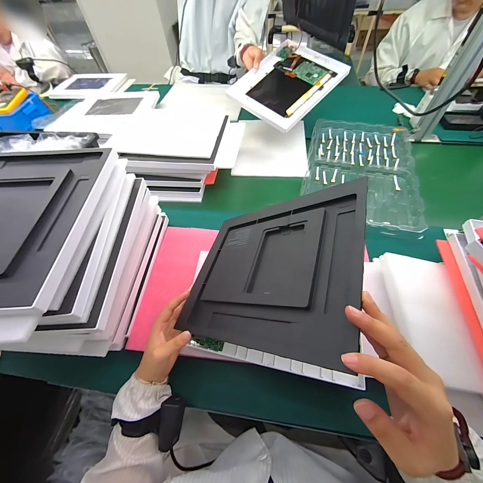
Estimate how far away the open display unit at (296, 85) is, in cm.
71.8
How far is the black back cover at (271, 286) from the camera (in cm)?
34.5
